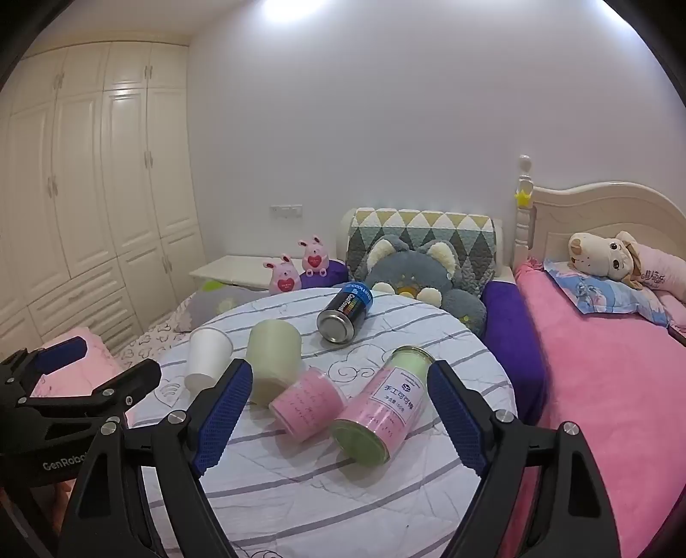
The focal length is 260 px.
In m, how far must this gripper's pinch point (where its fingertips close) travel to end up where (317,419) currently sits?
0.160

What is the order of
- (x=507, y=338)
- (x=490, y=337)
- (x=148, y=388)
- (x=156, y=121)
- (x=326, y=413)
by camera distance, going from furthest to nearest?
(x=156, y=121)
(x=490, y=337)
(x=507, y=338)
(x=326, y=413)
(x=148, y=388)

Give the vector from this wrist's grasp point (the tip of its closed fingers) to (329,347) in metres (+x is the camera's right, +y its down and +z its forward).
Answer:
(-0.016, 0.051, 0.299)

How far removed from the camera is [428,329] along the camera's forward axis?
444mm

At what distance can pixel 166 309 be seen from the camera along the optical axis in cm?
181.8

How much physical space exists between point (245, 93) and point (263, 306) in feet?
5.336

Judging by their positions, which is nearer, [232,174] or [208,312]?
[208,312]

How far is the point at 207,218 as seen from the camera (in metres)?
1.933

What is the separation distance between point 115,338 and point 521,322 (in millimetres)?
2306

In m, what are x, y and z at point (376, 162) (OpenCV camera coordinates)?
(0.192, -0.660, 1.213)

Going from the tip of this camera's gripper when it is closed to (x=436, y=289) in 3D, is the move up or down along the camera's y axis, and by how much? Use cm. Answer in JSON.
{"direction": "up", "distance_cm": 5.4}

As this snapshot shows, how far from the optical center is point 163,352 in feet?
3.730

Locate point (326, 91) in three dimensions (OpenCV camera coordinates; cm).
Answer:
(-6.6, -110.2, 113.2)

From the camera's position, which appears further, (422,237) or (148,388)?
(422,237)

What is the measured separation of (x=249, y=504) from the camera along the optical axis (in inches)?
7.33

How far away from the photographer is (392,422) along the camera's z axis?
21.7 centimetres

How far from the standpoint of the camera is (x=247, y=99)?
52.47 inches

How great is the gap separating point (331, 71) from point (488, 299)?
1377mm

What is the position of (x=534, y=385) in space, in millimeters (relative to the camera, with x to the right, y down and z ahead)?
(471, 220, 478)

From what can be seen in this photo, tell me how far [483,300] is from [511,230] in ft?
1.505

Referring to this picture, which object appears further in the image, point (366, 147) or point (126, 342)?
point (126, 342)

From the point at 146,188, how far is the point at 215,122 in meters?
0.715

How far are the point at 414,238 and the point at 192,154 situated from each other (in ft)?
6.209

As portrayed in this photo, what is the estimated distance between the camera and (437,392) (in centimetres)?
10.1

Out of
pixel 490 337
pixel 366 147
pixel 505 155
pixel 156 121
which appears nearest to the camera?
pixel 490 337

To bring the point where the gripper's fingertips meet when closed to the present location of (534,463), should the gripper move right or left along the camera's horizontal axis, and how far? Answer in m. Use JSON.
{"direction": "right", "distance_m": 0.064}

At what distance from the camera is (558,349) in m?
0.535
